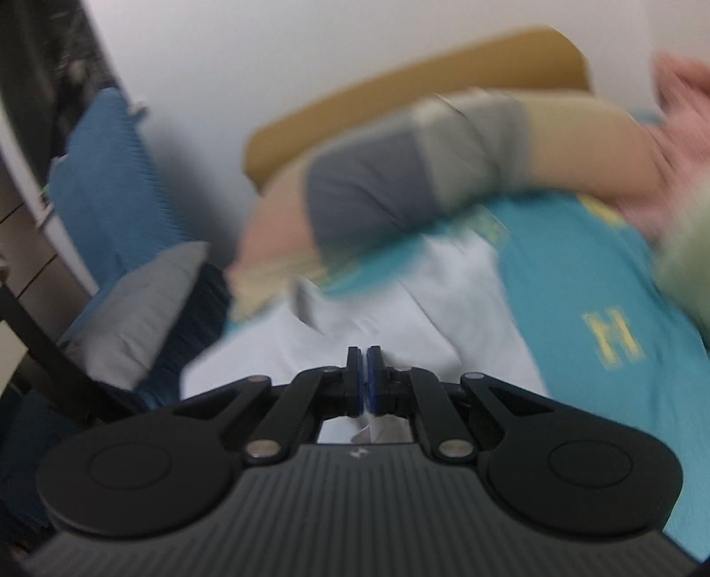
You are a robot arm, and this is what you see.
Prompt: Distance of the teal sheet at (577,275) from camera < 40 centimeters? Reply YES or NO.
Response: YES

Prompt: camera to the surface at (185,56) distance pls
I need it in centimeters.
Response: ~63.8 centimeters

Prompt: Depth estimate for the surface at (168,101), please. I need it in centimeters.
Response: ~71.6 centimeters

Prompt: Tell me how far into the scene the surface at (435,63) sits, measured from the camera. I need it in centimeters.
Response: ~58.3 centimeters

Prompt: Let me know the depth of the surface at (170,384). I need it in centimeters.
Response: ~59.3 centimeters

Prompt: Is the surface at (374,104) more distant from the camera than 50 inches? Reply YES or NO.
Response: NO

